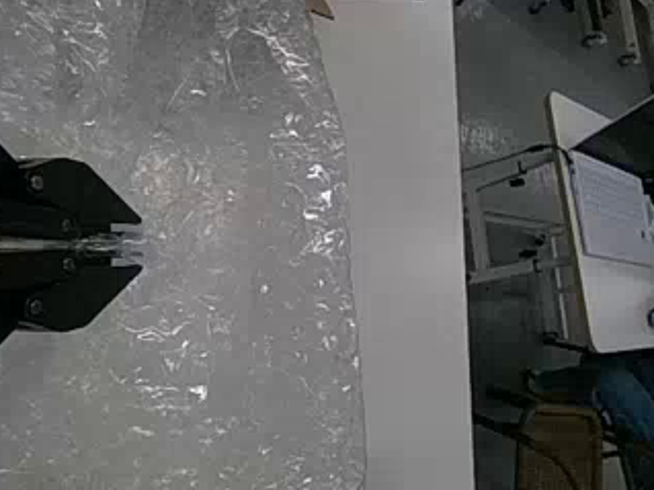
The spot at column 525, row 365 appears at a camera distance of 1.932 m.
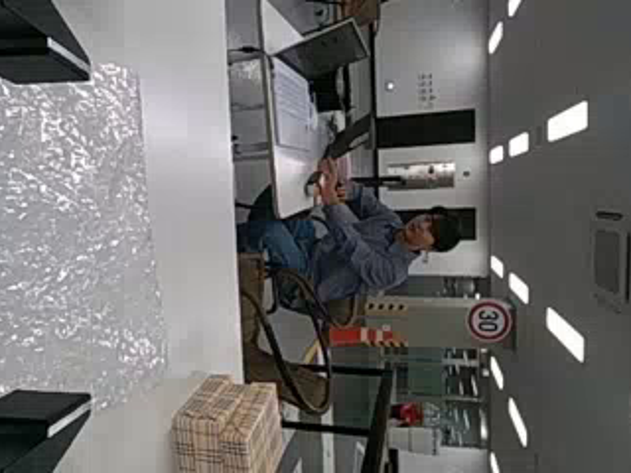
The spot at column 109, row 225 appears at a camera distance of 0.317 m.
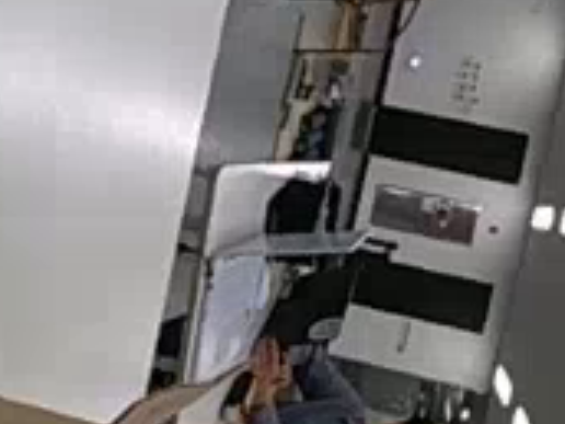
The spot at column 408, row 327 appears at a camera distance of 10.683 m.
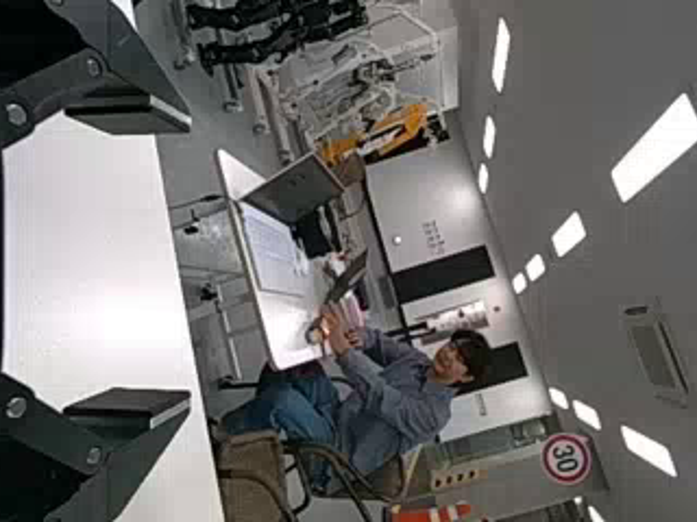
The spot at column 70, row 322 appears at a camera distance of 0.463 m.
